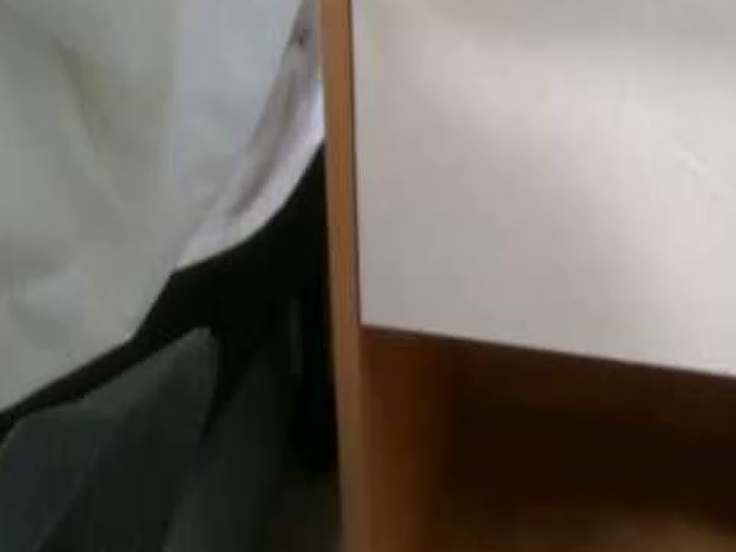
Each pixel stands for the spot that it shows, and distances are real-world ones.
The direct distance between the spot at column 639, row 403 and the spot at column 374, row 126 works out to 41.2 cm.
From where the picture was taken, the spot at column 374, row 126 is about 31.8 cm away.
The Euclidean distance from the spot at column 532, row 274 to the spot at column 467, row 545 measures 27.2 cm.
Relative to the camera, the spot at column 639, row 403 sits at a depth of 63.1 cm.
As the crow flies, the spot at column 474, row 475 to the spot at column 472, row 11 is 37.0 cm.
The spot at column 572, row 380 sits 64.8 cm from the camera.
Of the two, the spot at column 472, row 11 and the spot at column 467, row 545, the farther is the spot at column 467, row 545.
